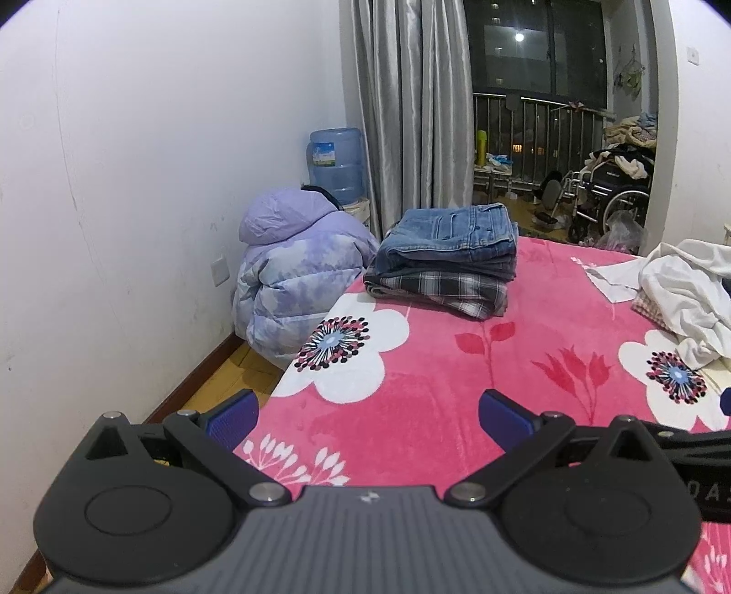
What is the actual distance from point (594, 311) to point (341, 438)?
0.49 meters

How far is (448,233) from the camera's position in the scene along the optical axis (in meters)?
0.58

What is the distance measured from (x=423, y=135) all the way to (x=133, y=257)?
1.31 metres

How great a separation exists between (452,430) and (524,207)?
2679 millimetres

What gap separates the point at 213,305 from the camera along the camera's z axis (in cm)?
113.7

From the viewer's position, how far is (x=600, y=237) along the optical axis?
175.5 centimetres

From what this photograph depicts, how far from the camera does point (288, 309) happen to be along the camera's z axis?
34.70 inches

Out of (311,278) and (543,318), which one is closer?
(543,318)

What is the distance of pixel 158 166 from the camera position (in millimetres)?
795

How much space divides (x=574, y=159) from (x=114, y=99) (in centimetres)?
328.9

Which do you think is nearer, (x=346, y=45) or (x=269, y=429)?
(x=269, y=429)

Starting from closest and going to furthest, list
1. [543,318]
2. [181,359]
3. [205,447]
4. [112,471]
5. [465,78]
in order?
[112,471], [205,447], [543,318], [181,359], [465,78]

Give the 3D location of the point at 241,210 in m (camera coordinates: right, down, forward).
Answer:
(-0.480, -0.392, 1.182)

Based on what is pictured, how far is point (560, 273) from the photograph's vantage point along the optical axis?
0.64 m

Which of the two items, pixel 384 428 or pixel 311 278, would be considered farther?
pixel 311 278

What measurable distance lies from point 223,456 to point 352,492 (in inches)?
1.33

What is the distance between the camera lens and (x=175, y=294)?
96.5cm

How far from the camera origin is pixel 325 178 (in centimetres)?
150.5

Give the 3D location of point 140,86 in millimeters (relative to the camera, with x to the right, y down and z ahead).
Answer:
(-642, -638, 631)

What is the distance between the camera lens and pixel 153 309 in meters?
0.89

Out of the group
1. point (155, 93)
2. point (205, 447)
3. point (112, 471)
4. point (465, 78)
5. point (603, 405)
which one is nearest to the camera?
point (112, 471)

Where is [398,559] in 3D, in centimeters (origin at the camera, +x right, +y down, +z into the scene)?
(0.5, 3.9, 4.4)

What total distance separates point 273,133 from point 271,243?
0.65 metres
